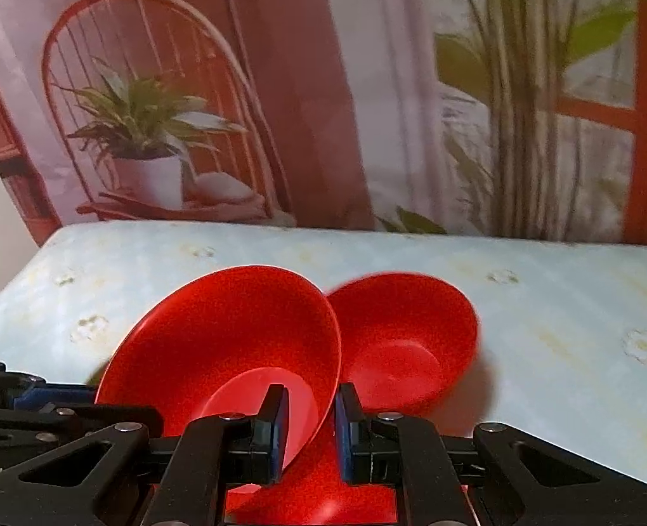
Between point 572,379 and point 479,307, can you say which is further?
point 479,307

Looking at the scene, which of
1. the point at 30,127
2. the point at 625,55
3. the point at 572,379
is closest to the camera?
the point at 572,379

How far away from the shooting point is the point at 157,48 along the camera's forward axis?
20.09 inches

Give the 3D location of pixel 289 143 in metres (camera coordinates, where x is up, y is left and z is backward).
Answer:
(0.139, 0.039, -0.537)

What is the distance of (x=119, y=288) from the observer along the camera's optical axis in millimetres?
489

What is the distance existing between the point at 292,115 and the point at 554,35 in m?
0.292

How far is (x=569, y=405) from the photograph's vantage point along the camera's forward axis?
0.870ft

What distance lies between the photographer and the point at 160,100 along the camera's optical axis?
56.3 centimetres

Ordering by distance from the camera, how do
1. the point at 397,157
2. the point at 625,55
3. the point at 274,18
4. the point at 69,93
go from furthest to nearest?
the point at 69,93, the point at 397,157, the point at 274,18, the point at 625,55

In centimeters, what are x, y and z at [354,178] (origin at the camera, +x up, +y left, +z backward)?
(9.6, -3.6, -53.3)

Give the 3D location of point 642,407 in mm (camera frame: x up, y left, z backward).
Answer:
(-91, -208, -246)

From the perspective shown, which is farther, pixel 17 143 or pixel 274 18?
pixel 17 143

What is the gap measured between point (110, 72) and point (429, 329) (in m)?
0.531

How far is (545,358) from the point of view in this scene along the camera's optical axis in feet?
0.990

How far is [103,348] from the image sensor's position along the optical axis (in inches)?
16.31

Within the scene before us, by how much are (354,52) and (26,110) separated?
0.609 meters

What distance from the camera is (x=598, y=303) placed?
1.082 ft

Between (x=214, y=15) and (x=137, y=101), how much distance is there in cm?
18.6

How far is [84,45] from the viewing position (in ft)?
1.795

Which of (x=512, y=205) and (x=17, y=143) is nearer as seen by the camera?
(x=512, y=205)

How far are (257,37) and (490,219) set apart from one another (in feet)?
1.035

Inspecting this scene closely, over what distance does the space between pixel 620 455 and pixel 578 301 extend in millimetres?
142

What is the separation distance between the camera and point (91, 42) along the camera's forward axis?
0.538 m
